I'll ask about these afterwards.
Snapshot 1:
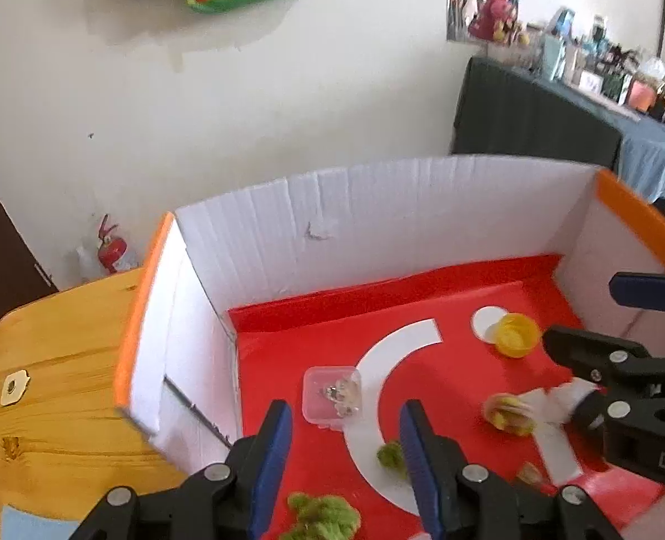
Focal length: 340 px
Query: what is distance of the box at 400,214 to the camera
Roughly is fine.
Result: ~21cm
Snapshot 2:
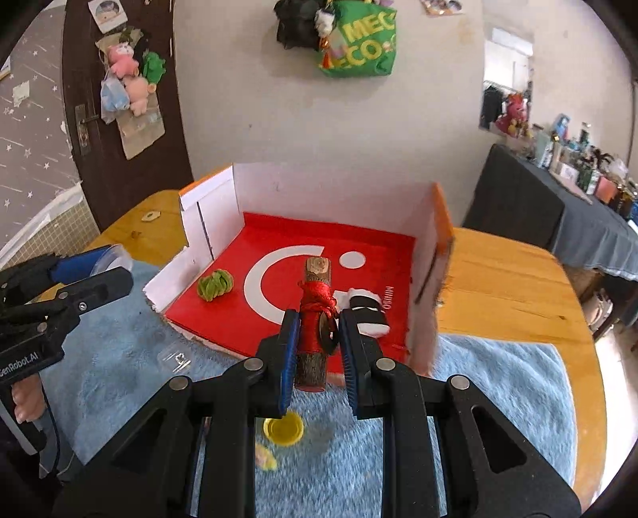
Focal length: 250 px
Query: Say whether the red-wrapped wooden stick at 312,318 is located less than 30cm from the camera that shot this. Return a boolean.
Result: true
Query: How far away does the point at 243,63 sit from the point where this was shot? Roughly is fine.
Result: ~90cm
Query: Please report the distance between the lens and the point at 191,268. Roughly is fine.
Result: ~27cm
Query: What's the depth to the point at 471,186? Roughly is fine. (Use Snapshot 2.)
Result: ~102cm
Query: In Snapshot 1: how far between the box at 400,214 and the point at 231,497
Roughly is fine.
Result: ~19cm
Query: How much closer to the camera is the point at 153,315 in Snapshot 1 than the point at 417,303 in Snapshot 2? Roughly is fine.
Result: 10cm
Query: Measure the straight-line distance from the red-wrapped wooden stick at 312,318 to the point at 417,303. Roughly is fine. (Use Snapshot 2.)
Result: ~15cm
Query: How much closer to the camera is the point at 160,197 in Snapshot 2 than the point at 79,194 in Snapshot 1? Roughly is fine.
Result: 40cm
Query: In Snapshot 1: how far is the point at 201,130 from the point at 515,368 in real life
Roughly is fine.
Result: ~105cm
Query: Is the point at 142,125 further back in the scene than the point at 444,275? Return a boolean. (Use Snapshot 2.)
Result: true
